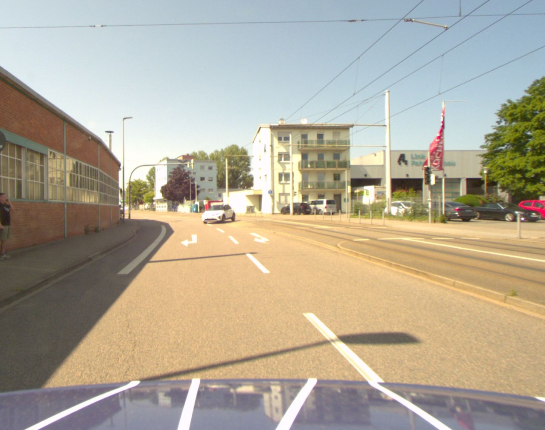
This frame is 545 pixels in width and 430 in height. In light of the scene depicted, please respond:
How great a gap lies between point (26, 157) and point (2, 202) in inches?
124

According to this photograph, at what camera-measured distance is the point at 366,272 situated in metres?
8.73

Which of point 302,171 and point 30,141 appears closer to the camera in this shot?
point 30,141

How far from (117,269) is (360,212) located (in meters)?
26.3

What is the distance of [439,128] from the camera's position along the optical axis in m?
23.8

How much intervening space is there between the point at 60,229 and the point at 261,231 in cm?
1119

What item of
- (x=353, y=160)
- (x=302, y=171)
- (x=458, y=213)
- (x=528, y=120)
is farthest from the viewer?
(x=353, y=160)

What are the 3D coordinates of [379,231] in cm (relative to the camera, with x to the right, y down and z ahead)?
(515, 82, 1942)

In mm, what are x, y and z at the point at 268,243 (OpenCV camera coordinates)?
(-333, 1162, 14320)

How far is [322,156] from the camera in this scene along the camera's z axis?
49383 mm

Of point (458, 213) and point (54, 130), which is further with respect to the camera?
point (458, 213)

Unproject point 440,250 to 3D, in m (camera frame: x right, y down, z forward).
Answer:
(4.82, 1.07, 11.83)

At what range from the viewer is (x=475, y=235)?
1730 cm

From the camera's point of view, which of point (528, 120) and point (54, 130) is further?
point (528, 120)

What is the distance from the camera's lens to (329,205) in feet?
144

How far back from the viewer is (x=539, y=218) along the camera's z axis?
28.4 meters

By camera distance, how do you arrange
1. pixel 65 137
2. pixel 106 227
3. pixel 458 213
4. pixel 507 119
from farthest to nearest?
1. pixel 507 119
2. pixel 458 213
3. pixel 106 227
4. pixel 65 137

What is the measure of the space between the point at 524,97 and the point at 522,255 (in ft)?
103

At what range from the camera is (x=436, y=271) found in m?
8.54

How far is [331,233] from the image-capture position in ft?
58.9

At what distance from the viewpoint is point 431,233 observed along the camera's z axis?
1891cm

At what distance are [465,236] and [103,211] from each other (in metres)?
18.3

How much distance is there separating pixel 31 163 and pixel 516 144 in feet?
128
